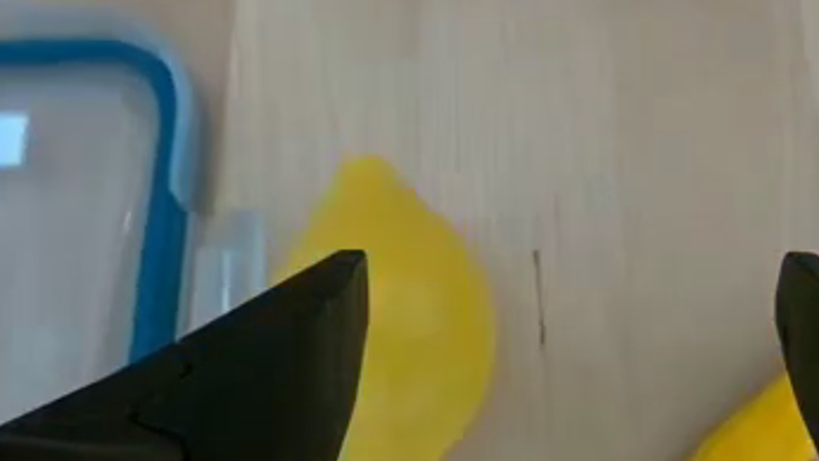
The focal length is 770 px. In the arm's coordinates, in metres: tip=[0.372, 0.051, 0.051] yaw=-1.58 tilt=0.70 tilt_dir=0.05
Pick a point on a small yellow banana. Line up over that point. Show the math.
Small yellow banana: pixel (751, 457)
Spot straight below the gripper: (570, 333)
Error right in the picture ≈ 0.033 m
Error up in the picture ≈ -0.024 m
Picture right, in the arm's axes = (cos(yaw), sin(yaw)) = (cos(-1.58), sin(-1.58)) = (-0.009, -1.000)
Picture up, in the arm's axes = (-sin(yaw), cos(yaw)) = (1.000, -0.009)
Move = error right × picture right + error up × picture up = 0.033 × (-0.009, -1.000) + (-0.024) × (1.000, -0.009) = (-0.024, -0.033) m
Goal = tip + move = (0.372, 0.051) + (-0.024, -0.033) = (0.348, 0.018) m
Distance to move = √((-0.024)² + (-0.033)²) = 0.041 m
Lined up already (within 0.02 m)? 0.041 ≥ 0.02, so no
